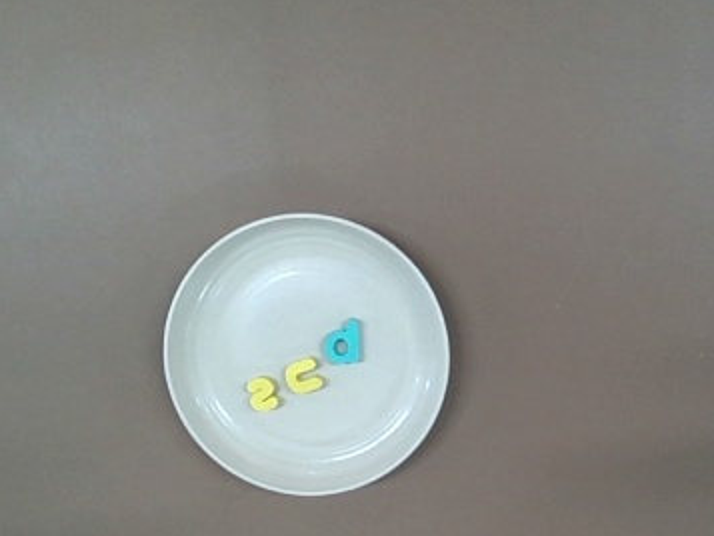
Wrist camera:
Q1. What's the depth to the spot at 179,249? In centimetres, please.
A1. 56.7 centimetres

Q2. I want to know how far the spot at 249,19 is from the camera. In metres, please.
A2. 0.549 metres

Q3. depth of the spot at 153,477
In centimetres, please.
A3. 58.3 centimetres

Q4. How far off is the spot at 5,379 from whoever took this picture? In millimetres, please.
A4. 589 millimetres

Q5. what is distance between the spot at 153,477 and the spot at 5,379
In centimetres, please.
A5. 13.1 centimetres

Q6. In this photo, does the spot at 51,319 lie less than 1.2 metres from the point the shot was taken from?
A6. yes

